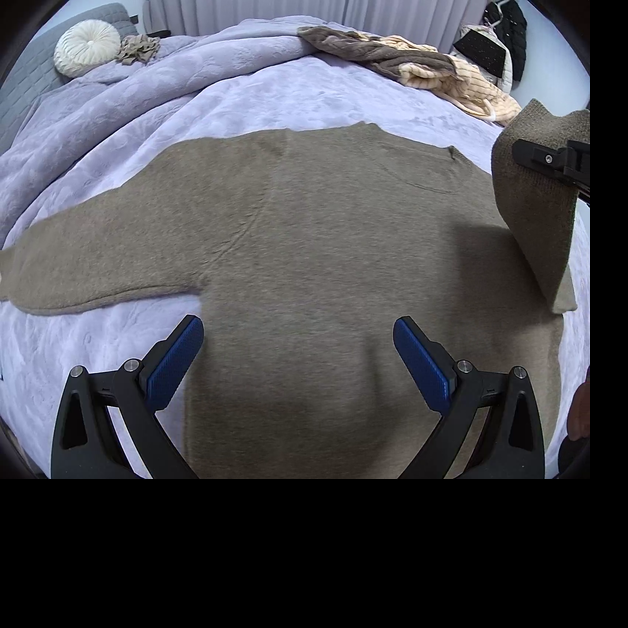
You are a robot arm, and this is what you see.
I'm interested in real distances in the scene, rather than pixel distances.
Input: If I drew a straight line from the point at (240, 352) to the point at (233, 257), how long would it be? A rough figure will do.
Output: about 64 millimeters
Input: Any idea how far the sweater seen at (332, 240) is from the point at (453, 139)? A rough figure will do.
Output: about 286 millimeters
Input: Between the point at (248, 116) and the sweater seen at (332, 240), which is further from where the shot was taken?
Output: the point at (248, 116)
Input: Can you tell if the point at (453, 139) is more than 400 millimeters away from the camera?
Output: no
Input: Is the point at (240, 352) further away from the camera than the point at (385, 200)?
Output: no
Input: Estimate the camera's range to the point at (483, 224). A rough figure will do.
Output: about 187 millimeters
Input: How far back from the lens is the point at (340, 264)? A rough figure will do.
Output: about 161 millimeters
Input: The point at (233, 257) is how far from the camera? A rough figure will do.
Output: about 151 millimeters
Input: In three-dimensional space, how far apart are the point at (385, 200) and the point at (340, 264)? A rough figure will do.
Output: about 80 millimeters
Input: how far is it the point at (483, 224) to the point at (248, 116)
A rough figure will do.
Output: about 304 millimeters
